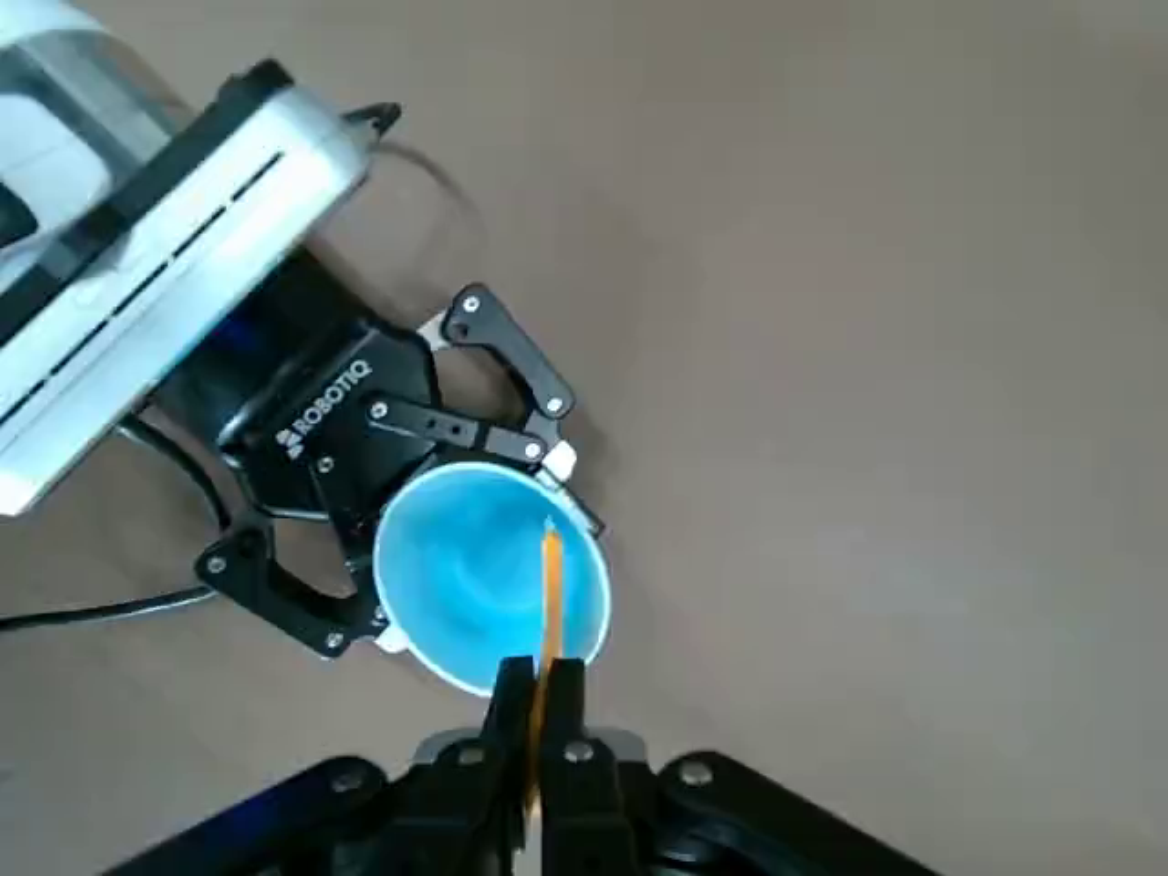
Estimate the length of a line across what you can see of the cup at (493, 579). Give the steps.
Actual size ≈ 7.6 cm
Endpoints: (375, 579), (608, 579)
Apparent size = 608 - 375 = 233 px
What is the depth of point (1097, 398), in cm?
32.6
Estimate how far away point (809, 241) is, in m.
0.322
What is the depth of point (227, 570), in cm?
23.8
